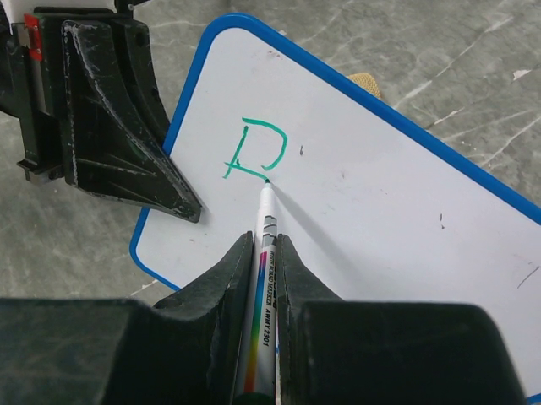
### Which is closer: point (376, 72), point (122, 196)?
point (122, 196)

### How far from the camera would you say point (119, 28) is (cm)?
18.3 centimetres

### Which of point (294, 175) and point (427, 146) is at the greater distance from the camera?
point (294, 175)

### need distance point (119, 28) to point (494, 241)
Answer in cm.
23.0 centimetres

### In this picture, how far from the camera is point (230, 306) (cm)?
7.6 centimetres

